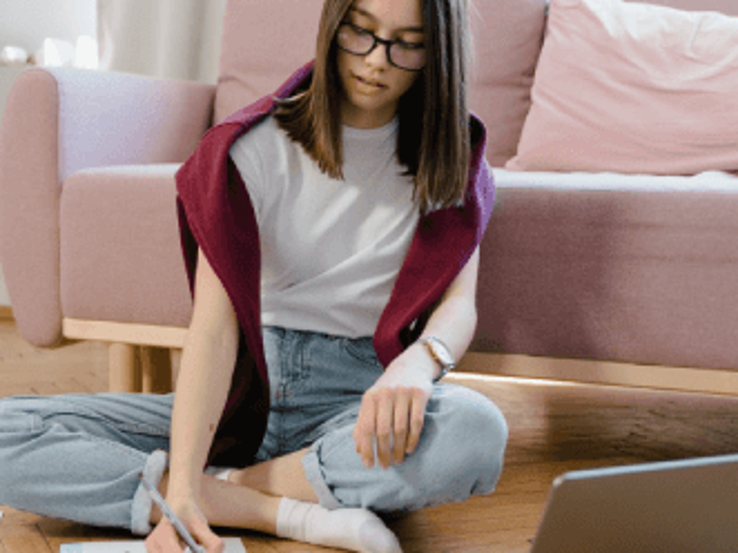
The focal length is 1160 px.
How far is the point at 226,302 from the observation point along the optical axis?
1.22 metres

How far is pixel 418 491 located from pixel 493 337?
1.37ft

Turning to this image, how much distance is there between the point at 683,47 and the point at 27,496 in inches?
50.5

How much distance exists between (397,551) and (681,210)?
23.0 inches

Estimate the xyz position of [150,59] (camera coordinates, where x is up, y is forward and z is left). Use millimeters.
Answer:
(526, 2801, 529)

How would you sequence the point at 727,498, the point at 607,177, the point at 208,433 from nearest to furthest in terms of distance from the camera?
1. the point at 727,498
2. the point at 208,433
3. the point at 607,177

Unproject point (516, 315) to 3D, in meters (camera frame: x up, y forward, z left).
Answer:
(-0.05, 1.55, -0.19)

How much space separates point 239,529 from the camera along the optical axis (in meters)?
1.28

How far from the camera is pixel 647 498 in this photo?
29.9 inches

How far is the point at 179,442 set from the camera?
1165 millimetres

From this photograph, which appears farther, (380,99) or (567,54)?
(567,54)

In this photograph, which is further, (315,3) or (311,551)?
(315,3)

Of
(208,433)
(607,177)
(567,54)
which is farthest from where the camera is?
(567,54)

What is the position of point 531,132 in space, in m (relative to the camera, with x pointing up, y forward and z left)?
(0.24, 1.97, -0.27)

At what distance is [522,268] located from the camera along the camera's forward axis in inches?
60.6

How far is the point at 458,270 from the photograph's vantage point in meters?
1.28

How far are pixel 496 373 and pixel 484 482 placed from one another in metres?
0.38

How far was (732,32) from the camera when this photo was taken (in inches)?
75.3

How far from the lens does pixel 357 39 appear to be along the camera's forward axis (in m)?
1.21

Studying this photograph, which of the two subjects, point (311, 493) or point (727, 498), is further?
point (311, 493)

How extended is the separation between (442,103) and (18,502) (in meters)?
0.62

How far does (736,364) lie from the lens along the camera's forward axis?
1.47 meters

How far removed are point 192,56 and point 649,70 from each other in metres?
1.23
